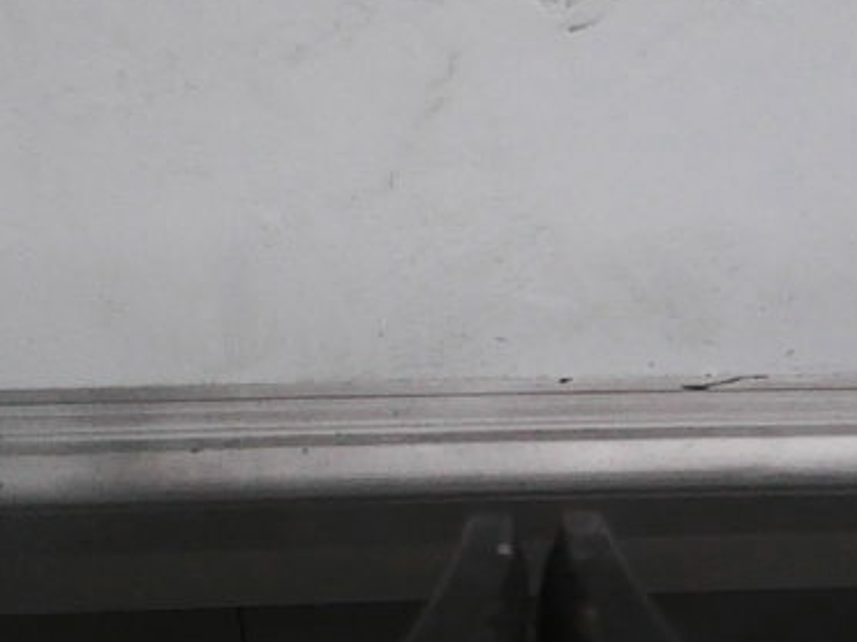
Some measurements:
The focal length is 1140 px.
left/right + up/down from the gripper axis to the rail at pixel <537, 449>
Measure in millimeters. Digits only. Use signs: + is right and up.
1, -21
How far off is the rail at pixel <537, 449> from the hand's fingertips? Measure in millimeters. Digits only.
71
